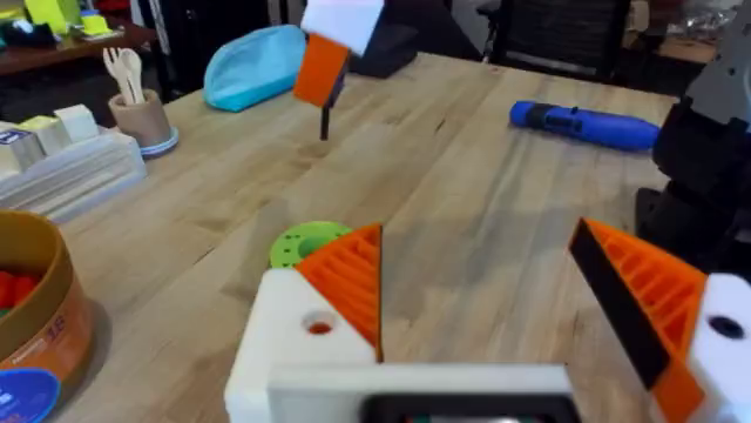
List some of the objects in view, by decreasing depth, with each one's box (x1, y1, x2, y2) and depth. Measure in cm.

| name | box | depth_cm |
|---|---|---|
| black office chair | [478, 0, 630, 81] | 156.8 |
| light blue pouch | [204, 25, 306, 112] | 70.3 |
| wooden fork | [103, 48, 135, 105] | 55.2 |
| blue round coaster | [140, 127, 178, 157] | 55.1 |
| brown cup | [108, 89, 170, 148] | 54.1 |
| small white box | [55, 105, 99, 143] | 47.6 |
| small white box | [19, 115, 72, 156] | 45.5 |
| green plastic disc | [270, 221, 351, 268] | 40.6 |
| orange plastic tub | [0, 210, 94, 421] | 25.8 |

